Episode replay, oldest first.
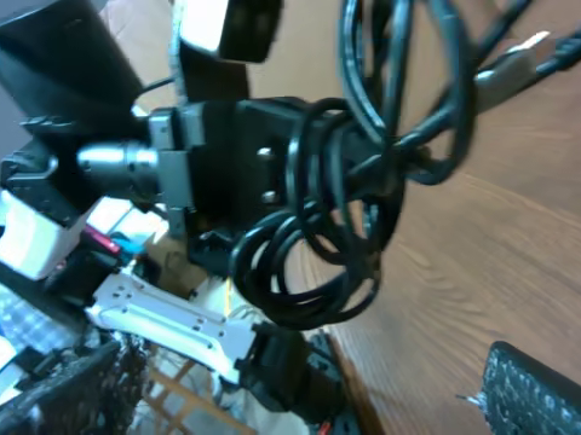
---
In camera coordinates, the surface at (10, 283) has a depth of 429mm.
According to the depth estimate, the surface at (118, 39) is 866mm from the camera.
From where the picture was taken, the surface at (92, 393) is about 73mm away.
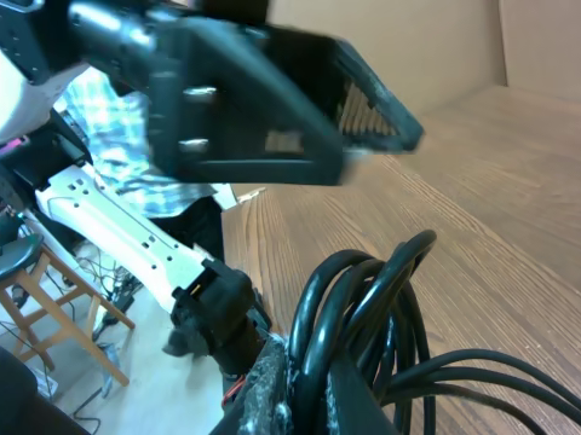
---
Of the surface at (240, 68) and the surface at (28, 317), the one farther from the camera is the surface at (28, 317).
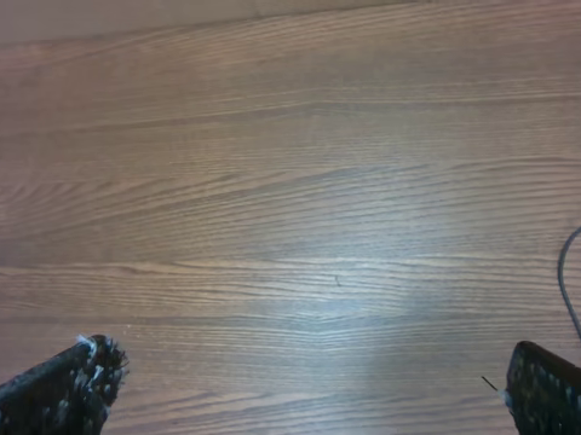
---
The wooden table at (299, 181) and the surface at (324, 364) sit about 236mm from each other.
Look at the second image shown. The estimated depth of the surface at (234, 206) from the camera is 1036mm.
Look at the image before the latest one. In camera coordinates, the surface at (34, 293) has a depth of 1821mm.
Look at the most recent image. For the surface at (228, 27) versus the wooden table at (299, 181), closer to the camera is the wooden table at (299, 181).
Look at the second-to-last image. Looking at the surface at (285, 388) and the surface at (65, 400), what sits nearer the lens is the surface at (285, 388).
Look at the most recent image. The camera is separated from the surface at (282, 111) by 563mm.
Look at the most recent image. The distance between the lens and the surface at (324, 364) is 474mm.
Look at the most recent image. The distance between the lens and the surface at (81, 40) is 666mm.
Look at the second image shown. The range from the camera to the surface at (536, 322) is 419mm.
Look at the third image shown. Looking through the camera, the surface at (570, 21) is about 507mm away.
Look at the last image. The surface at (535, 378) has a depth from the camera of 80mm.
